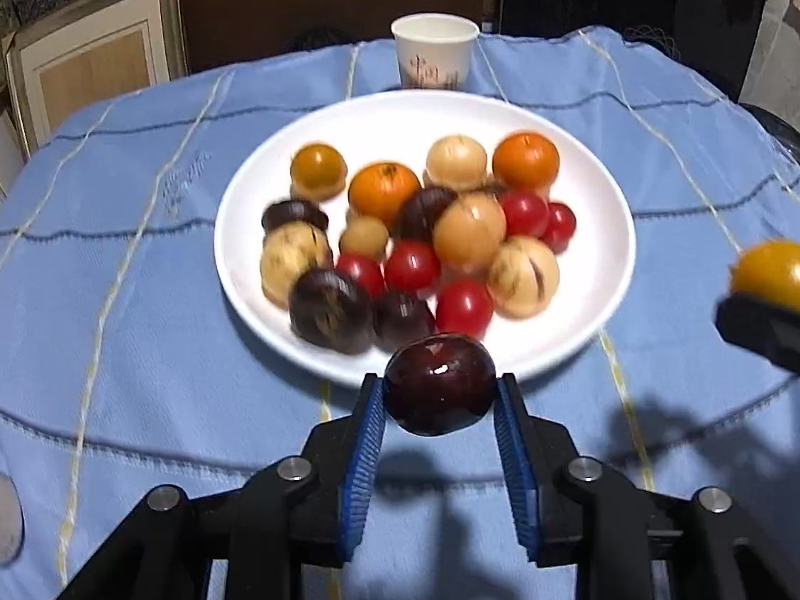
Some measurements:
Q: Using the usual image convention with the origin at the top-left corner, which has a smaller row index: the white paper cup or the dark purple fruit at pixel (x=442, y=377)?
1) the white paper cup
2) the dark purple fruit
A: 1) the white paper cup
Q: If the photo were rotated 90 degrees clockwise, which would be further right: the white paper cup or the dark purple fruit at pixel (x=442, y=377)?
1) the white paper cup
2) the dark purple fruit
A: 1) the white paper cup
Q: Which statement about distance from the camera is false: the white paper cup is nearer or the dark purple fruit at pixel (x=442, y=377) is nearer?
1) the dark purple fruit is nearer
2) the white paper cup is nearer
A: 2) the white paper cup is nearer
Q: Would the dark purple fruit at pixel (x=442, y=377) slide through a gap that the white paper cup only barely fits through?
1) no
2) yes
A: 2) yes
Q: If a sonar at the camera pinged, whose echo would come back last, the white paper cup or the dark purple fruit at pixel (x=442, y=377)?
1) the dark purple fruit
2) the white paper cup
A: 2) the white paper cup
